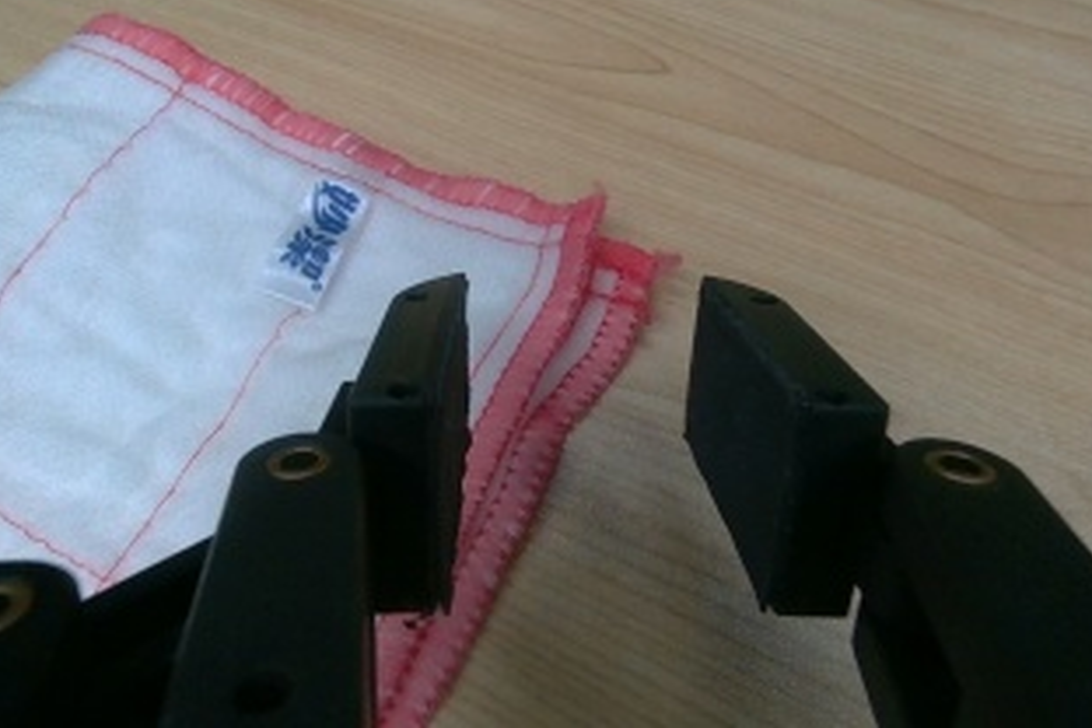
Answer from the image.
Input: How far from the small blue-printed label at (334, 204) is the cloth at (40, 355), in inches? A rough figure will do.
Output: roughly 2 inches
